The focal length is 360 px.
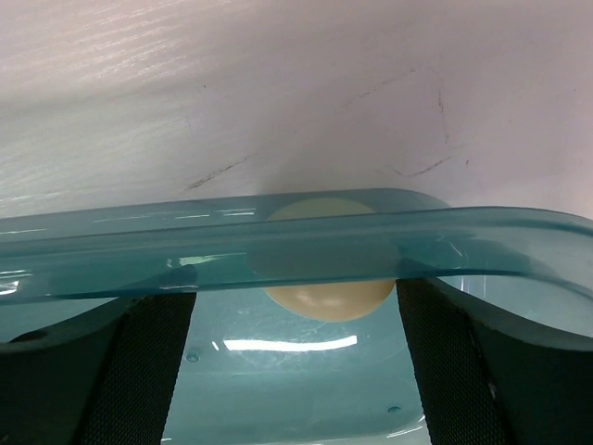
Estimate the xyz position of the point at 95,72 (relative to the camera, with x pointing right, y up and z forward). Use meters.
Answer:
(-0.075, 0.055, 0.135)

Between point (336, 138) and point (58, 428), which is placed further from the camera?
point (336, 138)

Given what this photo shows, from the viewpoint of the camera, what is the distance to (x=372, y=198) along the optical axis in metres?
0.161

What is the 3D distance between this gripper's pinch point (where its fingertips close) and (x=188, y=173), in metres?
0.058

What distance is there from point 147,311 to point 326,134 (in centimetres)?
9.3

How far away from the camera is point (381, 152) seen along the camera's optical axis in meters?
0.151

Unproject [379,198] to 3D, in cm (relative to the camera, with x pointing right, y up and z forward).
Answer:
(3.7, 1.0, 16.0)

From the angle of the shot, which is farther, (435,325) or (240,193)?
(240,193)

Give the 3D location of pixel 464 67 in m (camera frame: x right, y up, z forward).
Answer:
(0.064, 0.058, 0.136)

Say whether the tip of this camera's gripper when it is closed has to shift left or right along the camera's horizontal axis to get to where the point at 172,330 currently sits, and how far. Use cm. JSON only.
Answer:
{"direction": "left", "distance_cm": 4.0}

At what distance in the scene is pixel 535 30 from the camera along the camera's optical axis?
0.430 feet

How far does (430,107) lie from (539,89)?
0.043m

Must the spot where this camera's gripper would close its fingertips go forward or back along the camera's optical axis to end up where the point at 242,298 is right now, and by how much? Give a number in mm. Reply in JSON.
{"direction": "forward", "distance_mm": 36}

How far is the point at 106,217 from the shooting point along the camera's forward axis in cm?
16.3

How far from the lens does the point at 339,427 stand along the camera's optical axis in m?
0.238

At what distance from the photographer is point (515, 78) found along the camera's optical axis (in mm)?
138

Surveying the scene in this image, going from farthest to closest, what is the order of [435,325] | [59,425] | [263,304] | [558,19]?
[263,304], [558,19], [435,325], [59,425]

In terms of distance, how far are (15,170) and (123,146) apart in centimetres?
4.9

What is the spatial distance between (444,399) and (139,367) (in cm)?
8.5

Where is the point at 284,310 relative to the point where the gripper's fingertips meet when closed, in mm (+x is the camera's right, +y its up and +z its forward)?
(-4, -29, 40)

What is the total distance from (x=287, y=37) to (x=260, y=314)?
131 mm

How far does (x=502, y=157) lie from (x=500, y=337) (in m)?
0.105

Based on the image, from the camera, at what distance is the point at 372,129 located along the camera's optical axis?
0.480ft

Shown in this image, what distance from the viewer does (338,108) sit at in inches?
5.61

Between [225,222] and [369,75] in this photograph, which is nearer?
[369,75]

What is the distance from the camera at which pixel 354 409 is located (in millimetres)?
229

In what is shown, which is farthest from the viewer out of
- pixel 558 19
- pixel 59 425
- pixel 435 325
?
pixel 558 19
